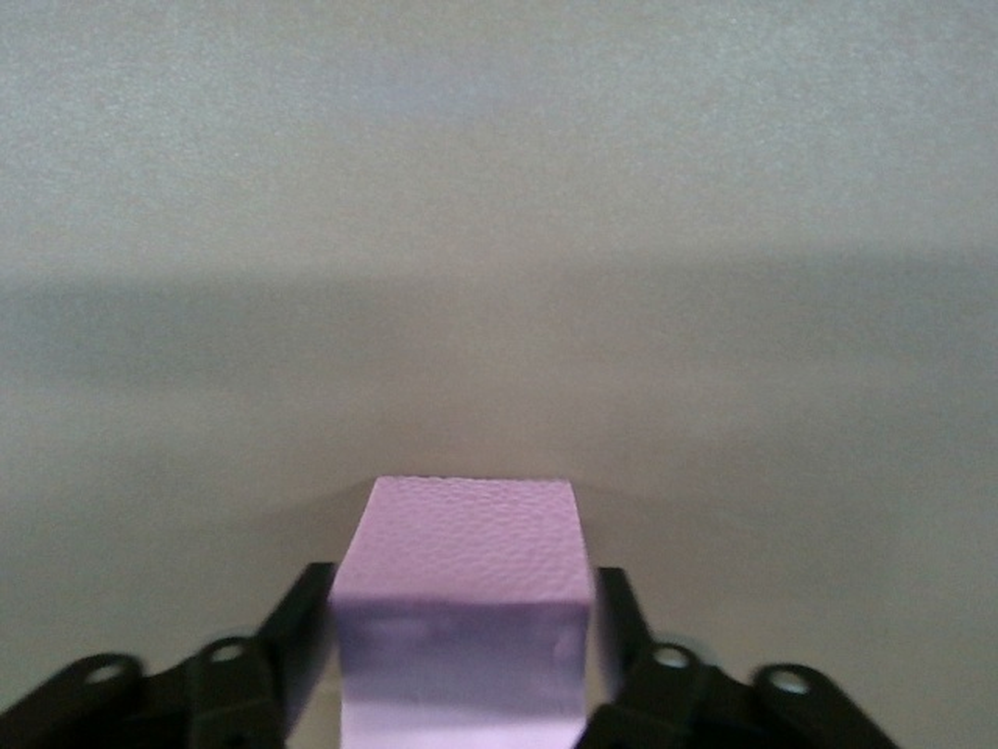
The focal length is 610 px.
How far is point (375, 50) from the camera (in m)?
0.15
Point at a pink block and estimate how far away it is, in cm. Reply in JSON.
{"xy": [467, 545], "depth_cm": 14.8}
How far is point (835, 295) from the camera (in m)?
0.17
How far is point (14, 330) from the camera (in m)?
0.17
